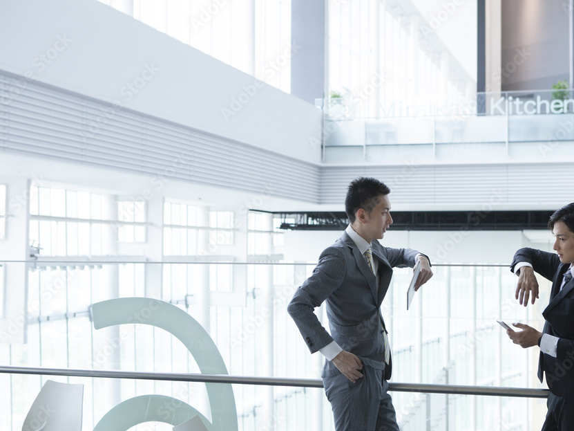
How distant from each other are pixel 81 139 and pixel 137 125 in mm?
1069

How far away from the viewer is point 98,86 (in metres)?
7.34

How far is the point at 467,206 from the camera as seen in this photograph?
42.8 feet

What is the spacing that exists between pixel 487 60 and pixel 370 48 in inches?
159

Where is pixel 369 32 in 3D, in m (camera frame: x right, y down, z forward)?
(2.20, -4.84, 16.94)

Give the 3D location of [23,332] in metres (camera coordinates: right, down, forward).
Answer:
(-1.46, 0.65, 3.58)

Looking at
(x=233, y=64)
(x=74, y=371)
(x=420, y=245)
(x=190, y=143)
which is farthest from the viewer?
(x=420, y=245)

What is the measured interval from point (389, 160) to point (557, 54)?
6643 millimetres

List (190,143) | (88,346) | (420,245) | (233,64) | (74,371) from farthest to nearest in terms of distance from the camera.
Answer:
(420,245), (233,64), (190,143), (88,346), (74,371)

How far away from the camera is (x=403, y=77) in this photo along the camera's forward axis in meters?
18.9

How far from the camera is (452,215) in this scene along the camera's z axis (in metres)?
14.6

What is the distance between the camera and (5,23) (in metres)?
6.02

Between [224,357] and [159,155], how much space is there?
598 centimetres

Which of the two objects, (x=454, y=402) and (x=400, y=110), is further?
(x=400, y=110)

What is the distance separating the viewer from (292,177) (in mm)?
12389

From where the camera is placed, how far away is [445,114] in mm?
12618

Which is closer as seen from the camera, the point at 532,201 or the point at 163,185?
the point at 163,185

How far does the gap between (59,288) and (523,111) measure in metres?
10.5

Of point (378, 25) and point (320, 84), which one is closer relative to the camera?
point (320, 84)

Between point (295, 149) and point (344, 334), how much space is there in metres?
10.1

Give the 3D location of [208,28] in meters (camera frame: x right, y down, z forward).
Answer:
(-1.33, -3.20, 10.98)

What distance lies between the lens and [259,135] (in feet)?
36.4

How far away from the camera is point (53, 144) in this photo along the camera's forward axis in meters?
6.97
